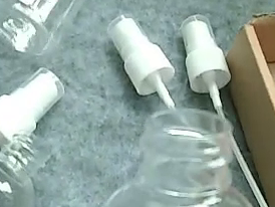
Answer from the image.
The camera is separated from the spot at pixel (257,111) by 228 millimeters.
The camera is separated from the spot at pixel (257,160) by 233 millimeters.
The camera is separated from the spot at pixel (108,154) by 231 millimeters.
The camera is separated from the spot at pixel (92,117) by 240 millimeters.
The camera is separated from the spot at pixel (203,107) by 253 millimeters.
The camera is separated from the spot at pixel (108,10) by 273 millimeters.
